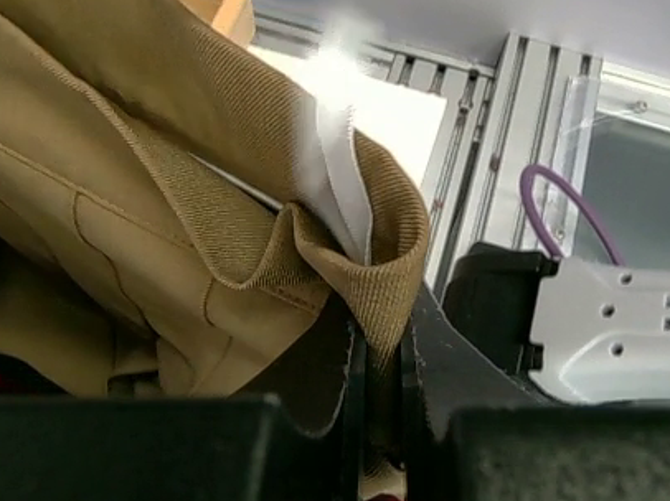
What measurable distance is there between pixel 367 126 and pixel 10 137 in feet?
1.211

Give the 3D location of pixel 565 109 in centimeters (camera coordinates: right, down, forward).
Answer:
(19.9, -12.2, 53.2)

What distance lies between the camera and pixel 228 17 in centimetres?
51.2

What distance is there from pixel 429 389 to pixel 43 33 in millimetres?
148

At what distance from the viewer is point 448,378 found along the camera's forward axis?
8.7cm

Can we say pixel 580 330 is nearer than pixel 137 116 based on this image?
No

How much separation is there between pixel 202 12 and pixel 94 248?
40.1 cm

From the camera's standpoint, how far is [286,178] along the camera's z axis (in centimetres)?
14.6

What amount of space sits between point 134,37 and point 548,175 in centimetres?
35.9

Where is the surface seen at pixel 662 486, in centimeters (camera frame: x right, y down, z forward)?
(1.6, 1.2, 3.1)

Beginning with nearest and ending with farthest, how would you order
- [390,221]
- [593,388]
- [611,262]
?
1. [390,221]
2. [593,388]
3. [611,262]

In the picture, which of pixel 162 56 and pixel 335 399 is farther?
pixel 162 56

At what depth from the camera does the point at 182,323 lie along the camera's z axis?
0.202m

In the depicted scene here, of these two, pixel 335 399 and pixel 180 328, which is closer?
pixel 335 399

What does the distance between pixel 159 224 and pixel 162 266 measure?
0.48 inches

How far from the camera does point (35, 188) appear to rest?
19.1 cm

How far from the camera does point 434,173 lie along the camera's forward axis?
0.522 m

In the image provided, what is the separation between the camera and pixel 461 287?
33.8 cm

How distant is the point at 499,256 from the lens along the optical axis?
1.091ft

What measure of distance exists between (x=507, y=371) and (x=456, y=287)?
0.190 feet

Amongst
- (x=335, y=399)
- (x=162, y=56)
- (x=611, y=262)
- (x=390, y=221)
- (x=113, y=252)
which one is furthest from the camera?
(x=611, y=262)

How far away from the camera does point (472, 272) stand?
1.106 feet

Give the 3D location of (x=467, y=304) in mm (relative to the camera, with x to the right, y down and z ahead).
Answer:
(68, 27, 327)
